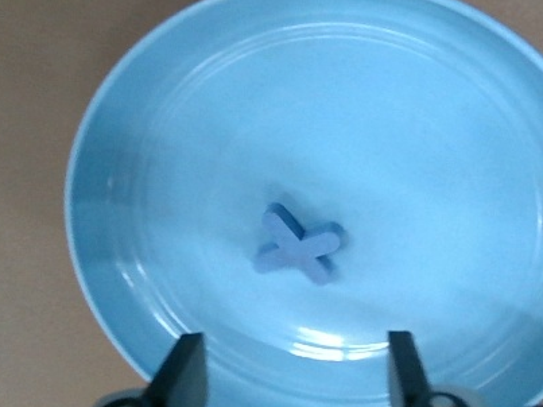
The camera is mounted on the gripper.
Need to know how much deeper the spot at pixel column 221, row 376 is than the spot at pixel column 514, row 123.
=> 7.1 centimetres.
